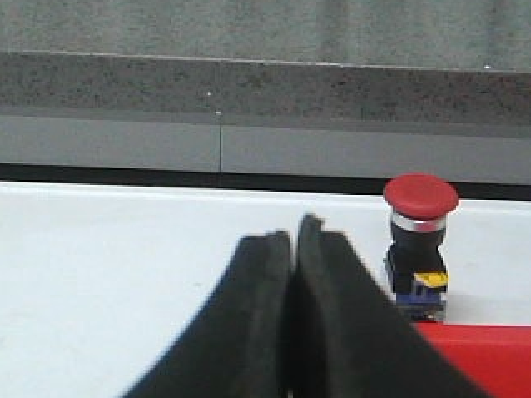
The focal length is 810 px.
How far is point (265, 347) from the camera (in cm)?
8.8
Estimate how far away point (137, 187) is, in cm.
57.5
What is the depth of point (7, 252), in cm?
49.3
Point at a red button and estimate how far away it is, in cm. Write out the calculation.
Position in the image: (420, 197)
Edges: (383, 196), (456, 196)
Size in pixels = 456 - 383 = 73 px
Actual size ≈ 3.8 cm
Distance = focal length * actual size / size in pixels = 810 * 3.8 / 73 = 42.2 cm
